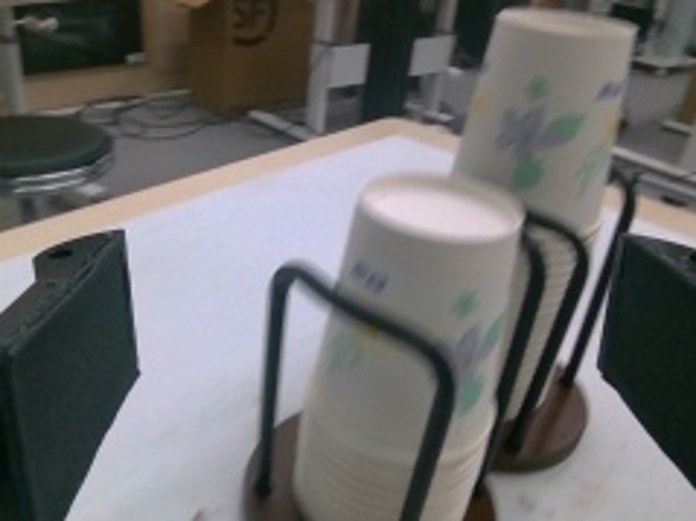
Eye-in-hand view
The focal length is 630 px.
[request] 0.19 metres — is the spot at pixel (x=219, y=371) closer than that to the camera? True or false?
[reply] false
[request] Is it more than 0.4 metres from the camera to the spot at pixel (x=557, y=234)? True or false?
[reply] false
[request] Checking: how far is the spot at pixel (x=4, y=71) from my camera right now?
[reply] Around 1.719 metres.
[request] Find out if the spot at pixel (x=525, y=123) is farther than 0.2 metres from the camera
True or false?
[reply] true
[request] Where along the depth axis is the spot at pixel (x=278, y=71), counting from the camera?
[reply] I'd say 2.708 metres.
